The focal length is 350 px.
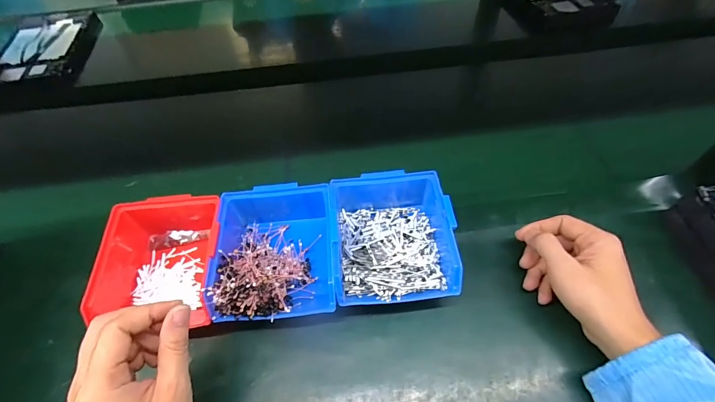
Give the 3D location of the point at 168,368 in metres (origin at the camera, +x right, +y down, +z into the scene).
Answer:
(-0.141, 0.124, 0.256)

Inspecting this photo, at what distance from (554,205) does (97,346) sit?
1.530 ft

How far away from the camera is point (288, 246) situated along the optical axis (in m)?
0.40

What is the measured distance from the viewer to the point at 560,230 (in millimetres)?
360

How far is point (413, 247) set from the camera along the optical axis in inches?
15.10

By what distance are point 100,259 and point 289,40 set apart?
3.273ft

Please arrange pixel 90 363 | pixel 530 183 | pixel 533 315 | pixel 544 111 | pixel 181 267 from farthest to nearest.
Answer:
pixel 544 111, pixel 530 183, pixel 181 267, pixel 533 315, pixel 90 363

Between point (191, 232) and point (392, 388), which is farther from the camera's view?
point (191, 232)

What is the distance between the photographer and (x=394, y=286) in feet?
1.17

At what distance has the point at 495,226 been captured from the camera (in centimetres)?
41.8

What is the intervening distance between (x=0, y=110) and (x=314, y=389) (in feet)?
2.41

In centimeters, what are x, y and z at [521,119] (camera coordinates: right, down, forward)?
(36.8, -18.2, 79.3)

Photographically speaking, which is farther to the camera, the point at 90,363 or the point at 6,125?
the point at 6,125

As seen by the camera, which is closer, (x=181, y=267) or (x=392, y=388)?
(x=392, y=388)

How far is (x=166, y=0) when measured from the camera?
0.80 metres

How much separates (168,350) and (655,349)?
0.38 meters

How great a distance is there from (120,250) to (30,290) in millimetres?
109

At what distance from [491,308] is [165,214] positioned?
40.8cm

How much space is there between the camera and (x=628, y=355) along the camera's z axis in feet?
0.93

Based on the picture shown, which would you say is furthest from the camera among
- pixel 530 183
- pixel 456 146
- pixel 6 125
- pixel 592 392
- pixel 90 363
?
pixel 6 125

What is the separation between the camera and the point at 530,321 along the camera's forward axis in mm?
358

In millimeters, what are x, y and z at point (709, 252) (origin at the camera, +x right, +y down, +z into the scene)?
(361, 53, 363)

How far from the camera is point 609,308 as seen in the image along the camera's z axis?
0.981 ft
